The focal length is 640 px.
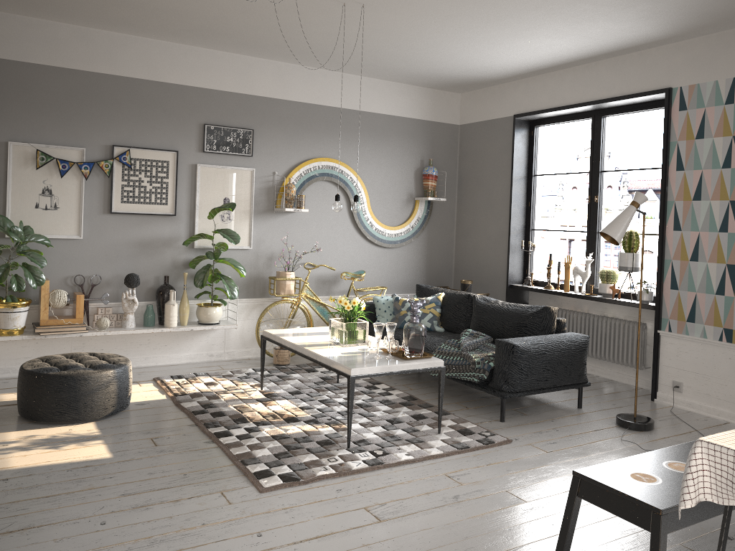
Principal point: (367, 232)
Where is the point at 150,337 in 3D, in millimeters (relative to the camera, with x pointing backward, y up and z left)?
(-5871, -975, 2007)

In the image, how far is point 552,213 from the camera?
46.8 m

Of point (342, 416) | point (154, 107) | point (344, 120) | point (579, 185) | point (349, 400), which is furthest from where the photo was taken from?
point (579, 185)

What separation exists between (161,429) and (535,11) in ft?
12.9

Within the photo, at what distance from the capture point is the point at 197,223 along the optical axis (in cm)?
604

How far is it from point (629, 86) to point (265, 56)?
3.42m

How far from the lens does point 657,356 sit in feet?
17.5

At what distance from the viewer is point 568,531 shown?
2479 millimetres

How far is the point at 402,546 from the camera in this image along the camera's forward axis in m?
2.76

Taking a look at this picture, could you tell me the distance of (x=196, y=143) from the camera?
6034mm

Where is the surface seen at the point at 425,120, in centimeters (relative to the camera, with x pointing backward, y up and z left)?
(-741, 131, -68)

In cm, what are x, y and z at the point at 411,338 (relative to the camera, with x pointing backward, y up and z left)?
(-422, -71, -29)

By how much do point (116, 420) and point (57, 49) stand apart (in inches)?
125

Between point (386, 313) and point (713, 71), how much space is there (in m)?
3.49

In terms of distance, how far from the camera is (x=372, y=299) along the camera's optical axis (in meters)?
6.86

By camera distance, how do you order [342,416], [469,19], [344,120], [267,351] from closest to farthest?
[342,416] < [469,19] < [267,351] < [344,120]

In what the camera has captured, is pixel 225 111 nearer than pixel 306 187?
Yes

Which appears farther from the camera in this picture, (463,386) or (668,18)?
(463,386)

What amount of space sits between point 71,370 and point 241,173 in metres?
2.63

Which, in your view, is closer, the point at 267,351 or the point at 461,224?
the point at 267,351

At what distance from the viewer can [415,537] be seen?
9.35 feet

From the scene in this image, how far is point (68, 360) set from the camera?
4.47 m

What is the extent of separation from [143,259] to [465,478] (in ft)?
11.9
